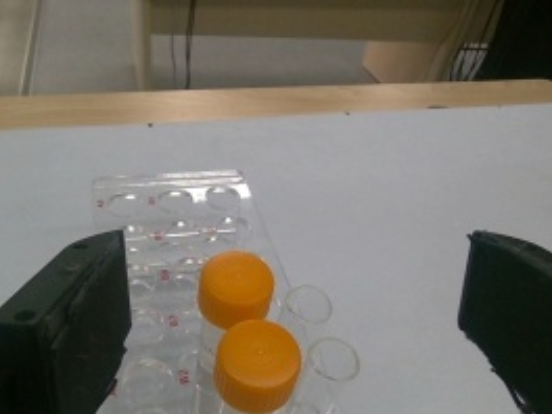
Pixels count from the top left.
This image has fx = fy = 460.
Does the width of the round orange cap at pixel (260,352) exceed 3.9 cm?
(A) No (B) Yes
A
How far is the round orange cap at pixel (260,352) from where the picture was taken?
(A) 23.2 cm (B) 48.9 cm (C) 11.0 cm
C
